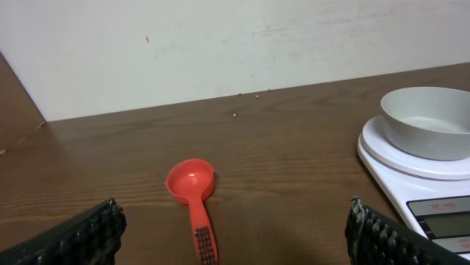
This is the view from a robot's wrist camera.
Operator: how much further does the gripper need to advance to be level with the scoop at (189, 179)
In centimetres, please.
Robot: 20.6 cm
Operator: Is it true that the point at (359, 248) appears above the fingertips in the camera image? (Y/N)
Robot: N
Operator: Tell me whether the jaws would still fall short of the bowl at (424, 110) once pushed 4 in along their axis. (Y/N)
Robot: Y
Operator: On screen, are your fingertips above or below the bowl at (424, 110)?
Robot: below
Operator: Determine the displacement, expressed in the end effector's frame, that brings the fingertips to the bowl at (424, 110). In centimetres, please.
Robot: 26.2 cm right / 4.5 cm down / 23.9 cm forward
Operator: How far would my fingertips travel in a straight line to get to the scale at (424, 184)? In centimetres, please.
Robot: 26.9 cm
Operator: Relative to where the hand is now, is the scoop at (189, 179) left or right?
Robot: left
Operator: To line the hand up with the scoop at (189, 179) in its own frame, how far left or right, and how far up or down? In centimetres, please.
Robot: 6.7 cm left / 13.7 cm down
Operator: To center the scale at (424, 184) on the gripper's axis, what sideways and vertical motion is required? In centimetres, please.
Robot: 20.9 cm right / 9.4 cm down
